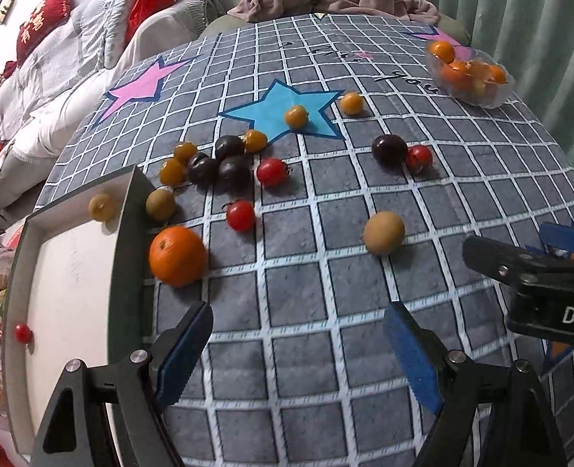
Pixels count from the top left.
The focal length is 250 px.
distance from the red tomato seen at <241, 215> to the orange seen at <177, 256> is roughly 5 cm
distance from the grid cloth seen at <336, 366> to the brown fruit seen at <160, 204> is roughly 16 cm
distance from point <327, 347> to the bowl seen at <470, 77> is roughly 29 cm
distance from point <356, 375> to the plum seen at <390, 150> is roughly 15 cm
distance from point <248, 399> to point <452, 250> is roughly 16 cm
